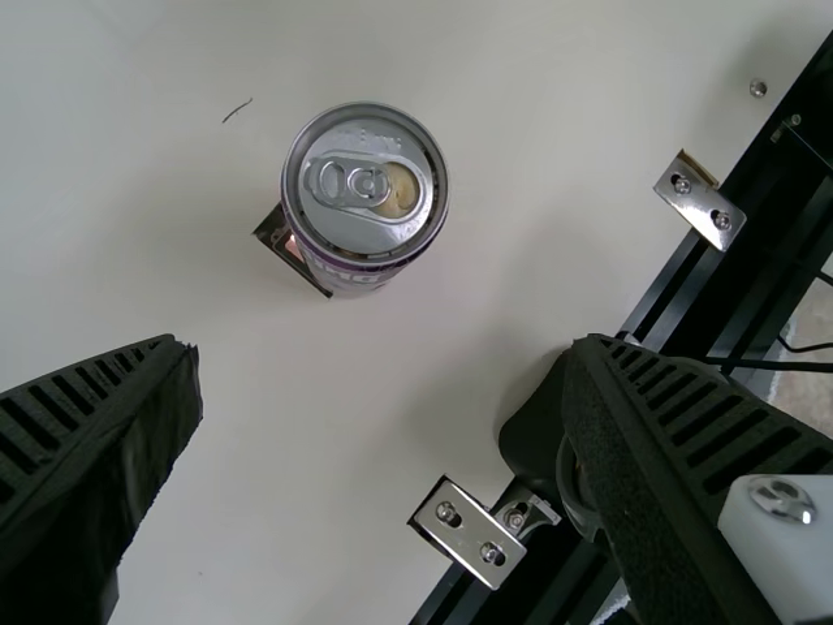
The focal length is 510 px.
Input: How wide should I open the fingers to get around the can at [366, 175] (centimeters)? Format: JSON
Output: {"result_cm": 5.6}
Input: What's the distance to the can at [366, 175] from the camera position (centimeters)? Format: JSON
Output: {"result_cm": 16.6}
